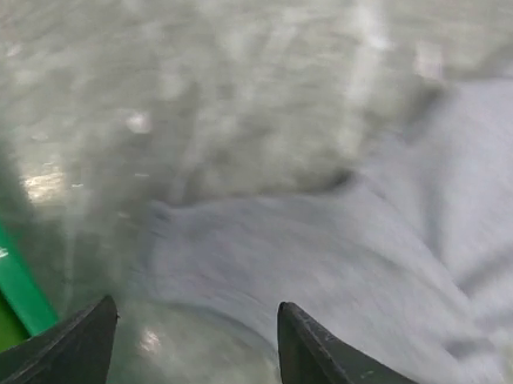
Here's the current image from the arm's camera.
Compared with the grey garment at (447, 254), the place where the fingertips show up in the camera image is lower.
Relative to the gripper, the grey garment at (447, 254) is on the right.
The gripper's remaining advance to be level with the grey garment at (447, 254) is 4.2in.
